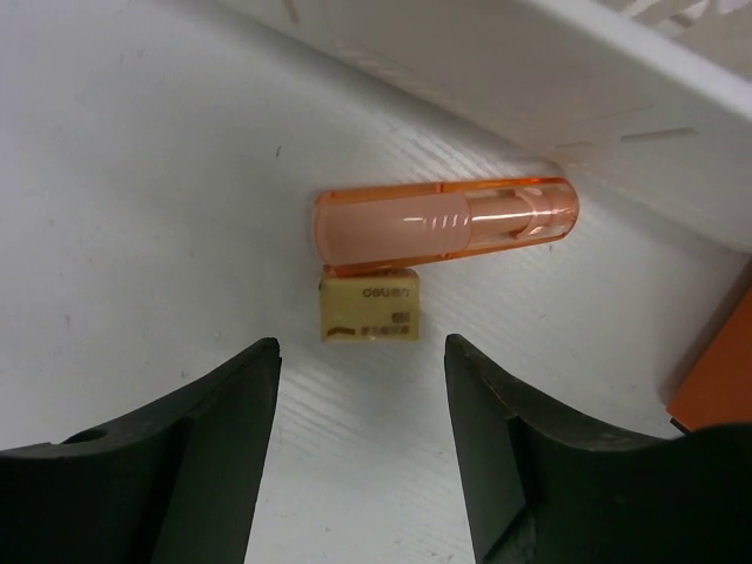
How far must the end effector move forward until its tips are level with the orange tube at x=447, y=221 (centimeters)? 2.5 cm
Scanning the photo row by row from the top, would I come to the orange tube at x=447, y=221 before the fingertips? yes
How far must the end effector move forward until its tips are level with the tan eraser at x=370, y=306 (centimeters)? 1.0 cm
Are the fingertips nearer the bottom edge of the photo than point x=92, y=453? no
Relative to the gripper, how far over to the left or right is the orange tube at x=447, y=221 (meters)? 0.026 m right
